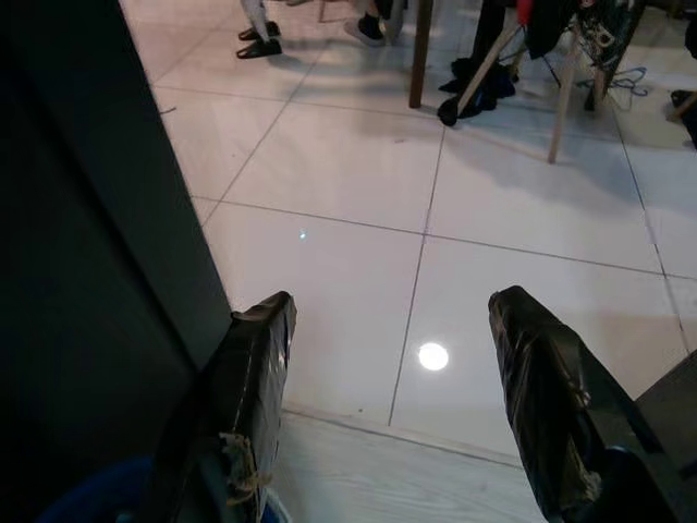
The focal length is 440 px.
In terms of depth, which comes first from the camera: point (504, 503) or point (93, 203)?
Should be point (93, 203).
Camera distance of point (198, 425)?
Close to 0.068 metres.
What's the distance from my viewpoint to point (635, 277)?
I'd say 1.039 metres.
